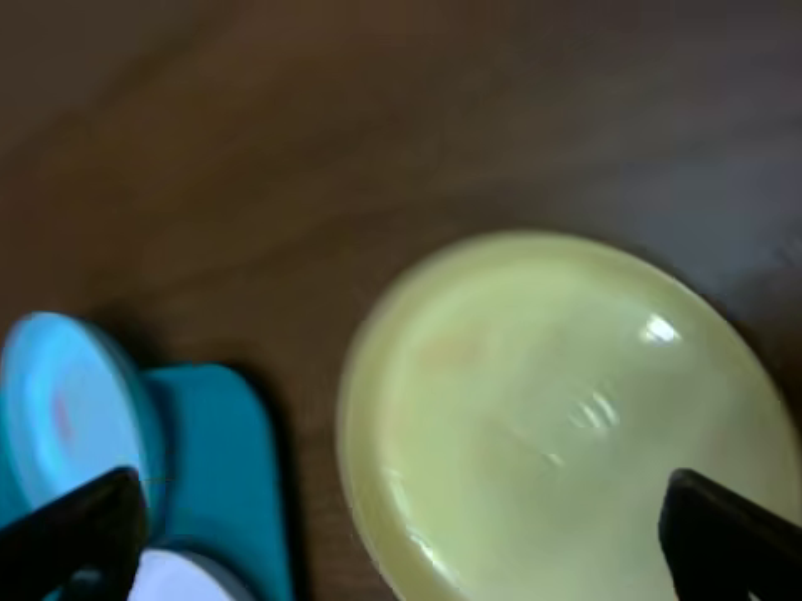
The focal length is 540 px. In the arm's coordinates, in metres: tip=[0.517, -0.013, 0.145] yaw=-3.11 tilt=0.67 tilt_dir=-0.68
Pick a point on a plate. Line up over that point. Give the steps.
Plate: at (565, 416)
Going straight down, the gripper lands at: (584, 385)
Offset right in the image ≈ -0.007 m
Offset up in the image ≈ -0.014 m
Image right, in the arm's axes = (cos(yaw), sin(yaw)) = (cos(-3.11), sin(-3.11)) = (-1.000, -0.032)
Image up, in the arm's axes = (-sin(yaw), cos(yaw)) = (0.032, -1.000)
Move = offset right · image right + offset up · image up = -0.007 · (-1.000, -0.032) + (-0.014) · (0.032, -1.000) = (0.007, 0.014) m
New position = tip + move = (0.517, -0.013) + (0.007, 0.014) = (0.524, 0.001) m
Distance to move = √(0.007² + 0.014²) = 0.016 m
Lined up to begin with (within 0.02 m)? 0.016 < 0.02, so yes
